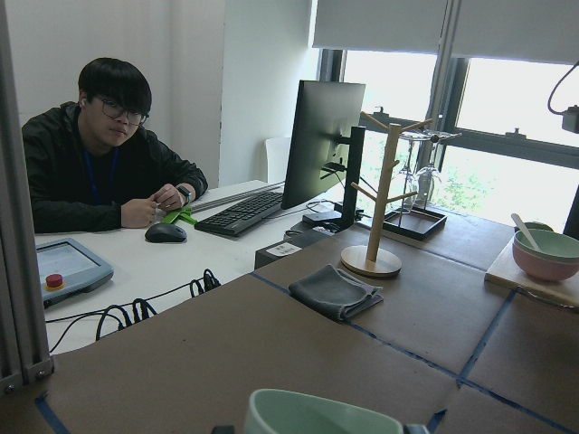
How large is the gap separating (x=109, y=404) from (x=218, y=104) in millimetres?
1946

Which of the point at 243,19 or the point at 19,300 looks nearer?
the point at 19,300

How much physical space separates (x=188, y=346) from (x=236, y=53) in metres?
1.933

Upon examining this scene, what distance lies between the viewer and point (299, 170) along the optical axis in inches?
40.99

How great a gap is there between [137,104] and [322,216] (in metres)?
0.660

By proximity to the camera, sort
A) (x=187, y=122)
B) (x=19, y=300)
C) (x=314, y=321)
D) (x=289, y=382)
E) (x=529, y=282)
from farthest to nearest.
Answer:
(x=187, y=122)
(x=529, y=282)
(x=314, y=321)
(x=289, y=382)
(x=19, y=300)

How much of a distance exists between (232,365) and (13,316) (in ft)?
0.851

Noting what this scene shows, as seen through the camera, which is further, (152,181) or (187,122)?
(187,122)

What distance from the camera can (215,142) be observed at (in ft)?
7.566

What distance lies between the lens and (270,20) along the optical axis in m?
2.318

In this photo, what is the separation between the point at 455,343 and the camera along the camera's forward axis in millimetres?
644

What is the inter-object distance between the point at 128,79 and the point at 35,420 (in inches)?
40.52

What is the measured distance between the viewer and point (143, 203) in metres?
1.208

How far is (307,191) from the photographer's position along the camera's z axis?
1127mm

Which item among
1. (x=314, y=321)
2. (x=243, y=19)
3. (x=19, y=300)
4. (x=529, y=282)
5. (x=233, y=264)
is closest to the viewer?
(x=19, y=300)

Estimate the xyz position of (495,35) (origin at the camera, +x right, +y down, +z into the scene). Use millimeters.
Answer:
(989, -886, 2020)

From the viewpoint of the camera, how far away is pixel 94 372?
513 millimetres

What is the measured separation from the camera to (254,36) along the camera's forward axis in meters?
2.261

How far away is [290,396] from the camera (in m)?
0.211

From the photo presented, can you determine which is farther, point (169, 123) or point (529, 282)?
point (169, 123)

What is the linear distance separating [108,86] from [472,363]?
1.149 m

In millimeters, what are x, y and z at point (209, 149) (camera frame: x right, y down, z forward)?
(-449, -389, 2347)

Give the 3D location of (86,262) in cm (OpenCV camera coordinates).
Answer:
(-44.6, 9.5, 92.3)
